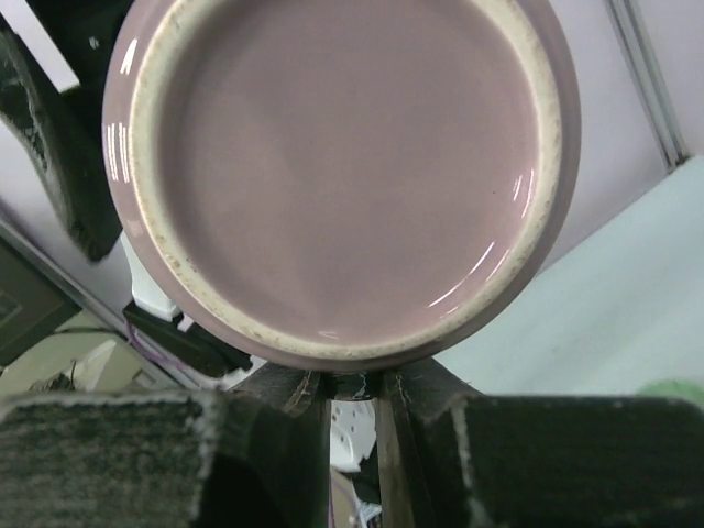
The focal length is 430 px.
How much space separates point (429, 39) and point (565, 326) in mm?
691

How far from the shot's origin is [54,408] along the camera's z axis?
0.03 meters

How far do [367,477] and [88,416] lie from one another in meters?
0.55

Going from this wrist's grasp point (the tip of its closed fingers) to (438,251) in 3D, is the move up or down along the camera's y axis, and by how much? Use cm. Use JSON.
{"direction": "up", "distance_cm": 2.0}

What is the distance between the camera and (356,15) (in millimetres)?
81

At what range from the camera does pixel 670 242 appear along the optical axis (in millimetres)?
678

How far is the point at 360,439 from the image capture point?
0.53 metres

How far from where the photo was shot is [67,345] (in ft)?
2.41

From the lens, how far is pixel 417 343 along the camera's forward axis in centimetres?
9.0

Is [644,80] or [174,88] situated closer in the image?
[174,88]

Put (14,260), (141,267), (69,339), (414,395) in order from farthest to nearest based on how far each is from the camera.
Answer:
1. (69,339)
2. (14,260)
3. (141,267)
4. (414,395)

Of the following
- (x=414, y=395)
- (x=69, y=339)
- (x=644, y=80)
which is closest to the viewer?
(x=414, y=395)

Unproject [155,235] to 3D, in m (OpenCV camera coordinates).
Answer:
(-0.040, -0.006, 0.085)

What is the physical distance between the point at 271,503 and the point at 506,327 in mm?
764

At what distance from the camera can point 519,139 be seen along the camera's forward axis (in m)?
0.09

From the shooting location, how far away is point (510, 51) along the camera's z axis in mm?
81

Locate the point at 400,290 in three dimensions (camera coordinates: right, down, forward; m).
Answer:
(0.009, 0.005, 0.092)

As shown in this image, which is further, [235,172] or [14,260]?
[14,260]

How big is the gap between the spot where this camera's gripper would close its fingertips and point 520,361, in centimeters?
61.1

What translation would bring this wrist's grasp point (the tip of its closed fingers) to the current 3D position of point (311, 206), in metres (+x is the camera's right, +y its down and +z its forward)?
(-0.008, -0.029, -0.060)

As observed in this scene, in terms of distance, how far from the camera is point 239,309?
0.291 ft

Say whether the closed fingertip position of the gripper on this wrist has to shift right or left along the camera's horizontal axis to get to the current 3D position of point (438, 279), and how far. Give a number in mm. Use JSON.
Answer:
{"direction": "right", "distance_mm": 19}

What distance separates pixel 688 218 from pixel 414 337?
808 mm

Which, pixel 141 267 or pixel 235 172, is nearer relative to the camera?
pixel 235 172

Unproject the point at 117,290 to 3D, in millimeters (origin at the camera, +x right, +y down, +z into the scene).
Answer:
(-401, 40, 714)

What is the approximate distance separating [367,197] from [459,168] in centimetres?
2.0
